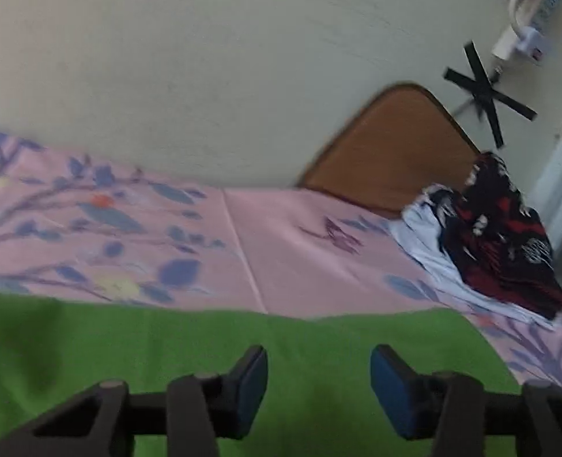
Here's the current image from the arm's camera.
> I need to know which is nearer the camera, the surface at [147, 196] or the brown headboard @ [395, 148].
The surface at [147, 196]
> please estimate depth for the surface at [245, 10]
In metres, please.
Approx. 0.436 m
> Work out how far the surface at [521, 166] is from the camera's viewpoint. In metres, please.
Approx. 0.701 m
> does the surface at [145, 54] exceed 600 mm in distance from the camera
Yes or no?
No
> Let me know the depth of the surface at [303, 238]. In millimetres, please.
Approx. 462 mm
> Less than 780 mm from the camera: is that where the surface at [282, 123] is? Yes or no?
Yes
